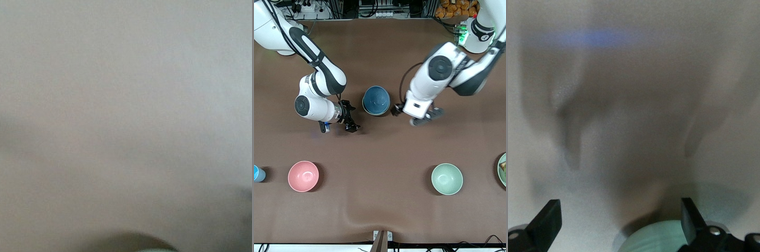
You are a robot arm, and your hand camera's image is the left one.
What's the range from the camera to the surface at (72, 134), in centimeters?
around 33.0 cm
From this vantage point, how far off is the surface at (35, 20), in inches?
around 12.0 in
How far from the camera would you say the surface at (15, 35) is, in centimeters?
around 30.5 cm
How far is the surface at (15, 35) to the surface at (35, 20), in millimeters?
around 21 mm
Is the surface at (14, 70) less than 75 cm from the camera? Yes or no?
yes
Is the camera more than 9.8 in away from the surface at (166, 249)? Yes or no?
yes
